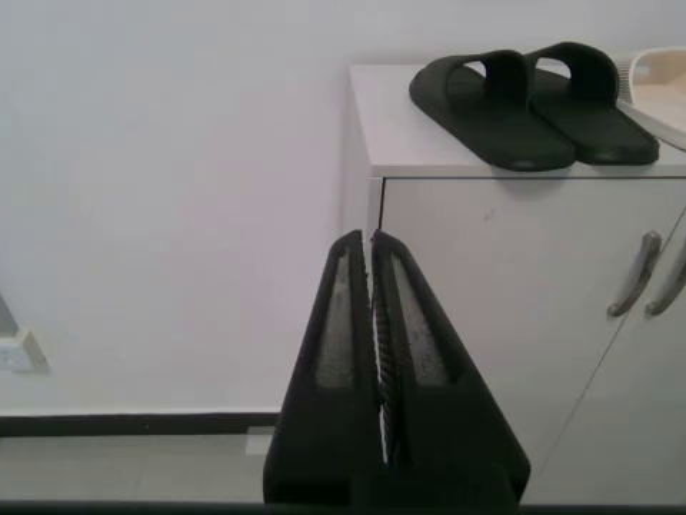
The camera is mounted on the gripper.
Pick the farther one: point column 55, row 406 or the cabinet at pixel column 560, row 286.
point column 55, row 406

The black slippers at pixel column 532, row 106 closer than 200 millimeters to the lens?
no

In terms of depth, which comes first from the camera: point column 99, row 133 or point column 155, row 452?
point column 99, row 133

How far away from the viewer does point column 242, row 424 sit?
1037 millimeters

